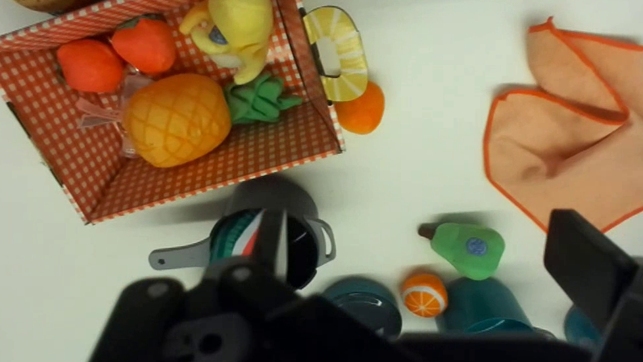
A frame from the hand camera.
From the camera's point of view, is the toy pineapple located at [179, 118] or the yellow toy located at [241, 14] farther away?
The toy pineapple
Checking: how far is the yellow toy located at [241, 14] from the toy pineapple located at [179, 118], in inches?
4.5 in
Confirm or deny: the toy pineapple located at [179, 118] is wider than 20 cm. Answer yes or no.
No
